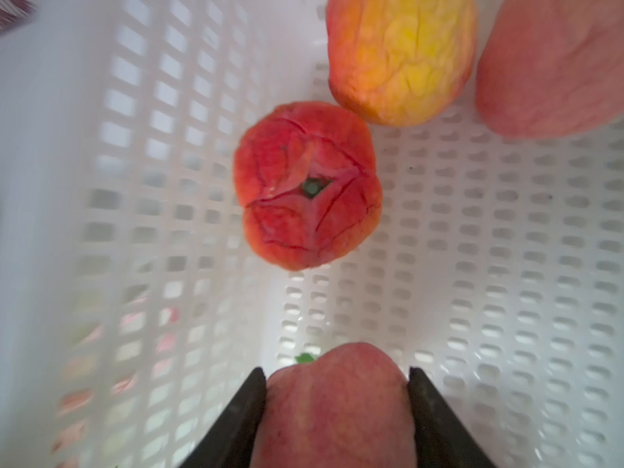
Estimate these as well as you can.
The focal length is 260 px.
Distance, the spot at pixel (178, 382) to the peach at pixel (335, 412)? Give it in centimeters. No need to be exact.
~8 centimeters.
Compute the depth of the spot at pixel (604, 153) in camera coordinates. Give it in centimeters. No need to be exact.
~12 centimeters.
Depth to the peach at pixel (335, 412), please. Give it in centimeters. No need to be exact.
~7 centimeters.
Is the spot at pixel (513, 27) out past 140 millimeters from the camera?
Nope.
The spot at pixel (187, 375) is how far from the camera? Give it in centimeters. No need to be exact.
~13 centimeters.
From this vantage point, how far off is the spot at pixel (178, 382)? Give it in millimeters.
~122 millimeters.
